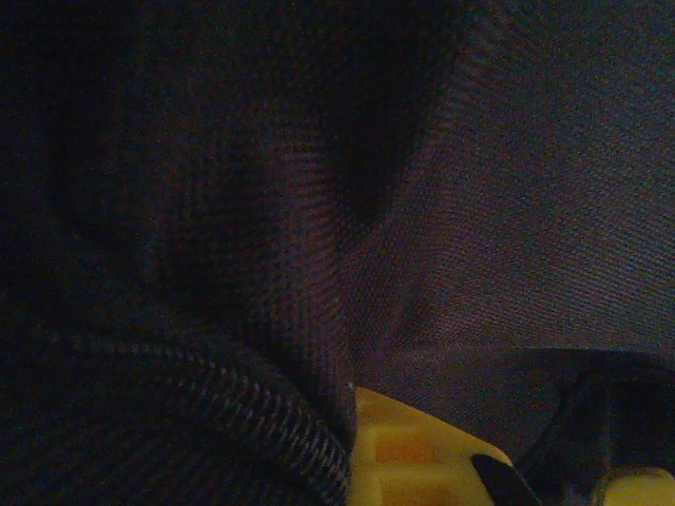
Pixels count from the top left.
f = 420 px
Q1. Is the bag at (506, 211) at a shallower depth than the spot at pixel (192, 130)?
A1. No

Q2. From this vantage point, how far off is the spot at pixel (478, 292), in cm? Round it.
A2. 11 cm

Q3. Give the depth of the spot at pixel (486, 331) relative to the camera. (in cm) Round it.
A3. 11 cm

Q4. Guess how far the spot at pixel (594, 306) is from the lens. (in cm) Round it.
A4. 11 cm

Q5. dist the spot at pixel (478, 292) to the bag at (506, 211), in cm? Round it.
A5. 2 cm

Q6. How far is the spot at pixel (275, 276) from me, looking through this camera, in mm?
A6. 63 mm

